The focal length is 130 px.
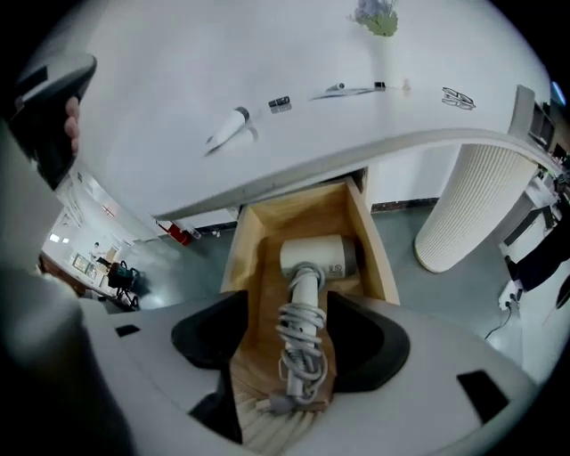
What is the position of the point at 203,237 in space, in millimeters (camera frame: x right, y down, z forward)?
(-907, 116, 1379)

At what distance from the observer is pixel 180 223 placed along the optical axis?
1301mm

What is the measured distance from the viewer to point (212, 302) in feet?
0.210

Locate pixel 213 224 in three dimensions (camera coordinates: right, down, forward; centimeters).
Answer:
(-73.9, -2.3, 130.7)

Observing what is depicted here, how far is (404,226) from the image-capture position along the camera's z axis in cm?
71.6

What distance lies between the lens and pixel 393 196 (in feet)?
2.368

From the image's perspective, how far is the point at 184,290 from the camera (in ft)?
3.402

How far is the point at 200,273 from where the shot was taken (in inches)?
43.13

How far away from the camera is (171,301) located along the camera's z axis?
1.005 meters

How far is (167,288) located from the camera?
3.667 feet

